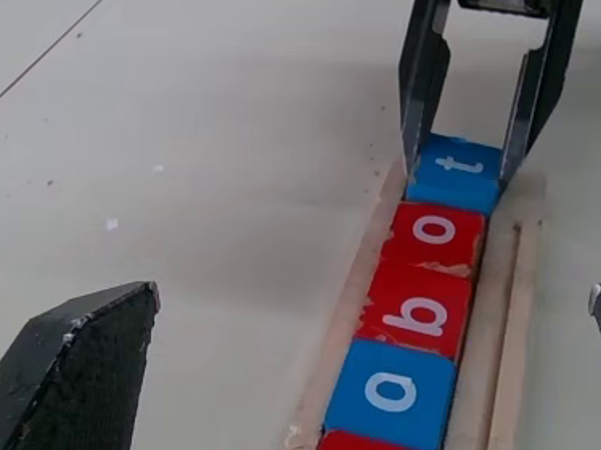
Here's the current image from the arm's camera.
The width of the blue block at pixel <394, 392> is 3.2 centimetres.
